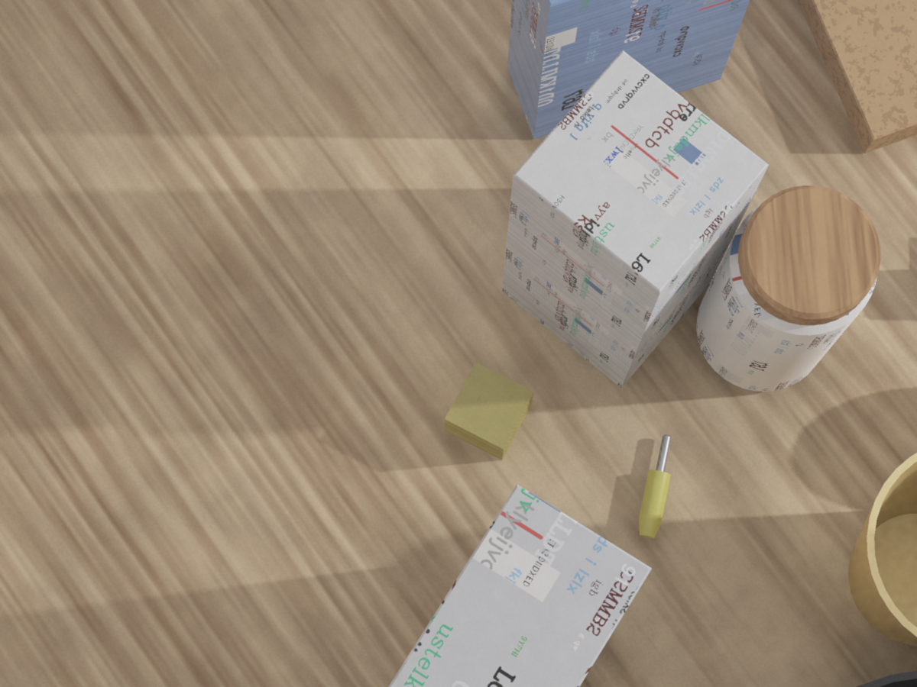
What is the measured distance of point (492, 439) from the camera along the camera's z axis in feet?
2.97

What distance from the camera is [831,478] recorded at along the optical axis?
933 millimetres

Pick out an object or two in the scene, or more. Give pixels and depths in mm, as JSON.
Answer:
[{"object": "plug", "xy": [655, 494], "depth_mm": 921}, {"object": "cube", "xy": [488, 411], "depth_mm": 909}]

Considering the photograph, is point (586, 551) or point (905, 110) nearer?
point (586, 551)

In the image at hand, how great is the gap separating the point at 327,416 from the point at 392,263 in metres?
0.08

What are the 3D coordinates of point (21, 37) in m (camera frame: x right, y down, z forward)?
(-0.214, -0.150, 0.981)

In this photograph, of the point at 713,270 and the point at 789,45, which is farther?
the point at 789,45

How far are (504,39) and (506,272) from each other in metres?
0.13

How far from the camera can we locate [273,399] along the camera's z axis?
941 millimetres

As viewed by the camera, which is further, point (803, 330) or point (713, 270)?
point (713, 270)

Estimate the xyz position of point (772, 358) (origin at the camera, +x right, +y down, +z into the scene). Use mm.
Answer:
(136, 6, 869)

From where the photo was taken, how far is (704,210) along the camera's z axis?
772mm

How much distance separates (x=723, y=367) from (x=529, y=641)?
0.25 metres

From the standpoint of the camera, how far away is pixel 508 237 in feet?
2.82

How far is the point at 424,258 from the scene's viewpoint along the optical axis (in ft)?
3.14

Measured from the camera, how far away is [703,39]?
35.81 inches

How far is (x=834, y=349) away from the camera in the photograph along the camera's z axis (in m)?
0.95

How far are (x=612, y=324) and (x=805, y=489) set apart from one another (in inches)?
5.68
